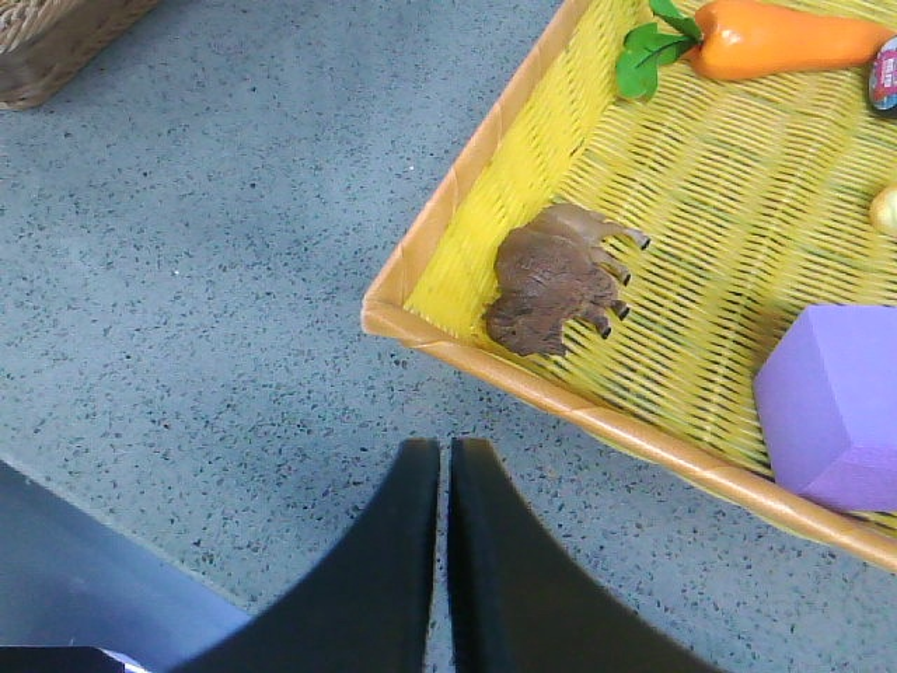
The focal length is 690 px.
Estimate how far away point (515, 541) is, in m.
0.081
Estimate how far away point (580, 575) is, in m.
0.075
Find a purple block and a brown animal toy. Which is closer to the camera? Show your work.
Purple block: pixel (827, 384), depth ≈ 24.8 cm
Brown animal toy: pixel (555, 272), depth ≈ 29.2 cm
Compare the depths: 24.8 < 29.2
Closer to the camera: purple block
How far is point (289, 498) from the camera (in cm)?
28.5
